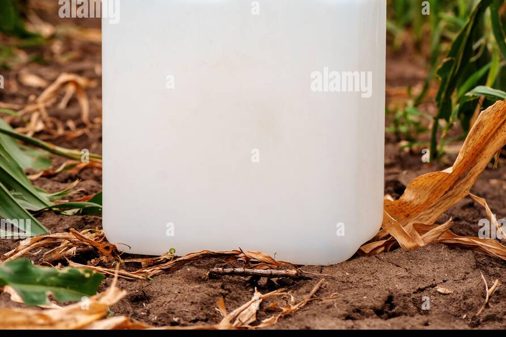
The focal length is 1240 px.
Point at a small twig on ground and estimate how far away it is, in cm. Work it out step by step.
Pixel: (262, 272)
Endpoints: (208, 272), (323, 276)
Span in pixels = √((323 - 208)² + (276 - 272)²) = 115 px
True span ≈ 10.5 cm
Depth = focal length × true span / span in pixels = 1240 × 10.5 / 115 = 113.2 cm
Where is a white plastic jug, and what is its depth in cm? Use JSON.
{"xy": [244, 97], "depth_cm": 112.1}
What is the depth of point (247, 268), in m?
1.14
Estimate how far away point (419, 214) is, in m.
1.23
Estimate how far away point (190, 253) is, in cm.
116.1
